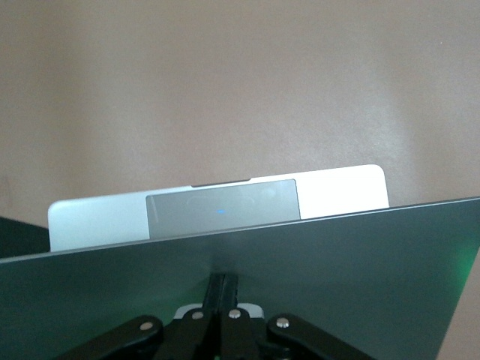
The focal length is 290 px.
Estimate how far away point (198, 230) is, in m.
0.256
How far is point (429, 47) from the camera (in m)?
0.290
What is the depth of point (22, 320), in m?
0.161
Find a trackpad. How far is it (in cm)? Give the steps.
Pixel: (177, 214)
Edges: (148, 217), (297, 199)
Size in the image = √((297 - 148)² + (217 - 199)²) = 150 px
Physical size ≈ 13.3 cm
Distance from the camera = focal length × physical size / size in the image = 290 × 13.3 / 150 = 25.7 cm
